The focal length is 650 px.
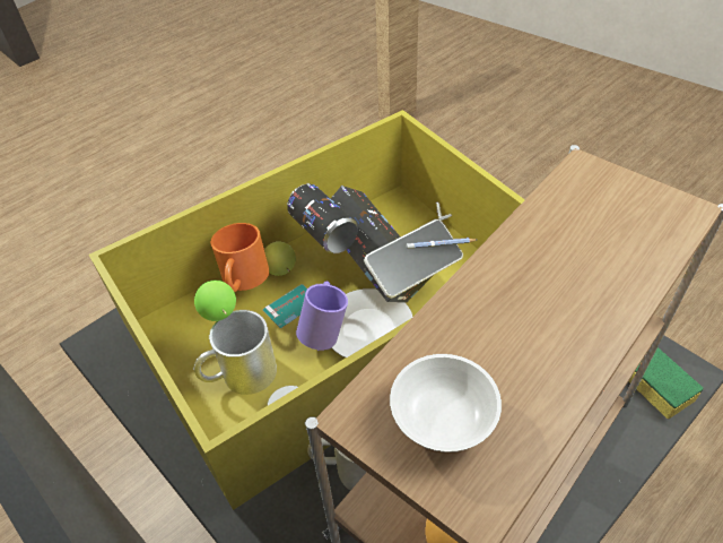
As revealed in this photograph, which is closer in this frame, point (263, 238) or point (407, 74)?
point (263, 238)

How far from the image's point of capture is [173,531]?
1.629 m

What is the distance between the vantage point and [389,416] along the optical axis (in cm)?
52.3

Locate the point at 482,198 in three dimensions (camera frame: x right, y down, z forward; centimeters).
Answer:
(20.5, -12.3, 109.3)

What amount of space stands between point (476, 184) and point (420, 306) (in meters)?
0.224

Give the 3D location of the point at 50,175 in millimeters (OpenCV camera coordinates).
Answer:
(-1252, -384, 2604)

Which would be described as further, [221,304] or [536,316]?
[221,304]

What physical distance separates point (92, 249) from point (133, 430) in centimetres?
151.6

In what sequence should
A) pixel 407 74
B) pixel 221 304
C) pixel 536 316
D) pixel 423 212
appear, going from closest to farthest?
1. pixel 536 316
2. pixel 221 304
3. pixel 423 212
4. pixel 407 74

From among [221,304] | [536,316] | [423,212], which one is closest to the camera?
[536,316]

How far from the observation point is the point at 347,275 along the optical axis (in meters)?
1.152

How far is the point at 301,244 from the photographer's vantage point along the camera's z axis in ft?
3.962

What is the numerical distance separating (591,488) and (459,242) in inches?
15.81

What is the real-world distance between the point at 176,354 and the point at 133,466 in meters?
0.860

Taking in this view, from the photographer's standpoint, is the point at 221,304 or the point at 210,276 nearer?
the point at 221,304

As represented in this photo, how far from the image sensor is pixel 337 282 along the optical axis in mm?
1142

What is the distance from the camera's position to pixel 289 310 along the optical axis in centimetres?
110.3

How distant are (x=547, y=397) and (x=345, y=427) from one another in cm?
16.7

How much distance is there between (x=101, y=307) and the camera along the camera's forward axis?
2.132 m

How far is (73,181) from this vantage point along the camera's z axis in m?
2.574

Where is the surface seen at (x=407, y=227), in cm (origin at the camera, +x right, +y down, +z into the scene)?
(8.7, -8.2, 122.6)

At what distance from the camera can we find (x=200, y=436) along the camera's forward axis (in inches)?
30.25

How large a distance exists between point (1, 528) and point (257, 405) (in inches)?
43.65
